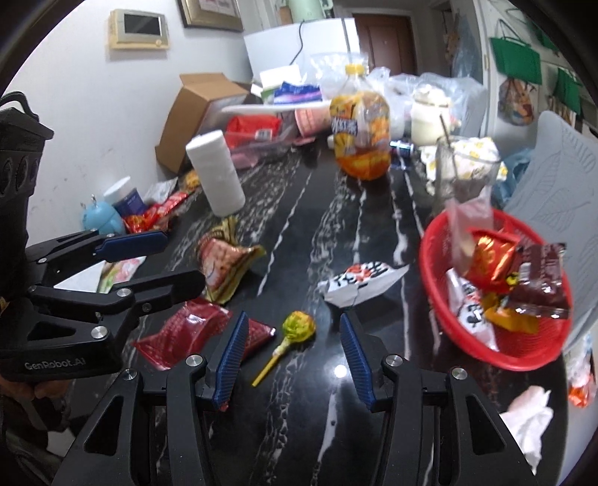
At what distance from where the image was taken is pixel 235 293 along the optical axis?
0.25m

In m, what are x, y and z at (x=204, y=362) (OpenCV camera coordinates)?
(-0.034, 0.040, 0.076)

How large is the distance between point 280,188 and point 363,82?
235mm

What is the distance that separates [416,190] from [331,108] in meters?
0.20

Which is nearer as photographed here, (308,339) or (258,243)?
(308,339)

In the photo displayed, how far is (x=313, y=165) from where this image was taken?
0.44 m

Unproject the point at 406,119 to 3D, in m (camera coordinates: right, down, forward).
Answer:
(0.264, -0.321, 0.428)

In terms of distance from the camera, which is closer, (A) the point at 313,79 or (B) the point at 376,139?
(B) the point at 376,139

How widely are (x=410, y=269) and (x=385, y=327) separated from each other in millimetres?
76

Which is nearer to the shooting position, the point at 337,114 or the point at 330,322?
the point at 330,322

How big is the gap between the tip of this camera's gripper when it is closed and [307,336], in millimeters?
63

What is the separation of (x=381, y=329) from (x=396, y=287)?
0.05 meters

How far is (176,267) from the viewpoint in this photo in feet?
0.98

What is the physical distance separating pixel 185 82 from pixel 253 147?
0.793 feet

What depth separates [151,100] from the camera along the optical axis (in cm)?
43.9

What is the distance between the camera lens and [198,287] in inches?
4.75

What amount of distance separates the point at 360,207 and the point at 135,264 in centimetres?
36.8

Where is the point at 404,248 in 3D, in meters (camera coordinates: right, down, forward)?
(0.128, -0.008, 0.247)

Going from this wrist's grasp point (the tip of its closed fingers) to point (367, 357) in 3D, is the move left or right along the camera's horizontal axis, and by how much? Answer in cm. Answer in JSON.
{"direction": "right", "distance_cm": 2.7}

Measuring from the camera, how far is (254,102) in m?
0.58

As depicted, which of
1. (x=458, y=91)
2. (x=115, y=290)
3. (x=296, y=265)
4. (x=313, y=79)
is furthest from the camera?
(x=313, y=79)

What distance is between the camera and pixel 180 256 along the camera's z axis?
313mm

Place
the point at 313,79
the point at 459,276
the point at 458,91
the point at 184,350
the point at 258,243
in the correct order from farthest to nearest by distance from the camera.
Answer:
1. the point at 313,79
2. the point at 458,91
3. the point at 258,243
4. the point at 459,276
5. the point at 184,350

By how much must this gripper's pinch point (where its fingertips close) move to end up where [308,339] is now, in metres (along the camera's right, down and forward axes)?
(0.012, 0.038, 0.066)

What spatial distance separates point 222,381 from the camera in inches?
2.82

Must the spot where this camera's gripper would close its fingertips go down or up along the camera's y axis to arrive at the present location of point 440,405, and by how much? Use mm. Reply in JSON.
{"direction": "down", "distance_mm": 20}

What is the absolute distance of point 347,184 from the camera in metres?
0.36
